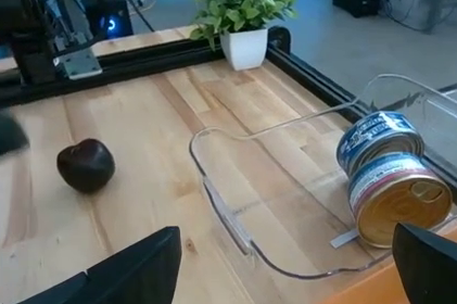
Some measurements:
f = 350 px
Distance from the claw tips to the dark plum near x=85, y=166 is estimated at 12.7 inches.
